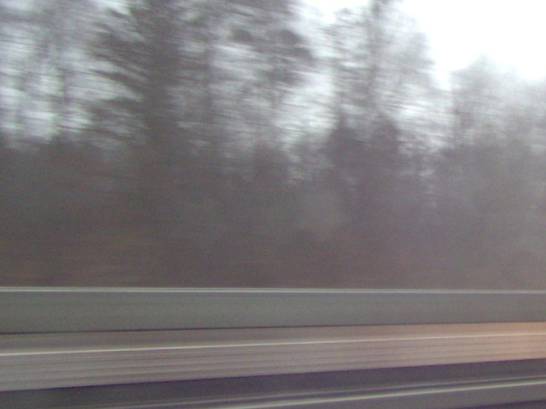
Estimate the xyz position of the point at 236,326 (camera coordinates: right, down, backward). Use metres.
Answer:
(-0.17, 0.58, -3.46)

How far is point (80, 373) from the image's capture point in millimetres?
3536

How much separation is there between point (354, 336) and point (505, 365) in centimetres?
163

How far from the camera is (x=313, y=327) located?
11.5 feet

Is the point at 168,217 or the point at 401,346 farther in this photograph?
the point at 168,217

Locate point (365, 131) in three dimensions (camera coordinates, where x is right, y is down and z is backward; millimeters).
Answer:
(5894, -4433, -43353)

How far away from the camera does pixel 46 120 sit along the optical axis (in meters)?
37.2

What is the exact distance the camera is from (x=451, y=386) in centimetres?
364

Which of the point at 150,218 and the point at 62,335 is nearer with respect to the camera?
the point at 62,335

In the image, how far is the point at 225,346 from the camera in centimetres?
351

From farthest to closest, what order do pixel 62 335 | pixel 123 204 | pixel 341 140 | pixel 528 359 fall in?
pixel 341 140
pixel 123 204
pixel 528 359
pixel 62 335

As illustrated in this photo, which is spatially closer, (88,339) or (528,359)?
(88,339)

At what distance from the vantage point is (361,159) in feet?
142

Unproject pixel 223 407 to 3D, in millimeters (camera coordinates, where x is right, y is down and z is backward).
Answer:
(-249, 995, -3540)

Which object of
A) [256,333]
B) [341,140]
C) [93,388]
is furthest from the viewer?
[341,140]

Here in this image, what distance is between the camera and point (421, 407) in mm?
3491

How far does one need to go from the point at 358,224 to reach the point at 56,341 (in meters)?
40.6

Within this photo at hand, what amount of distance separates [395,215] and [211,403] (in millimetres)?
30463

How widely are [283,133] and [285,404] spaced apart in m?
32.0

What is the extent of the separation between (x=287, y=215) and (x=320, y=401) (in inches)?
1151

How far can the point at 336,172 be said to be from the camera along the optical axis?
41.3 meters

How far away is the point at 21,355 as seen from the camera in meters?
3.11

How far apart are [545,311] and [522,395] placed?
1.96 feet
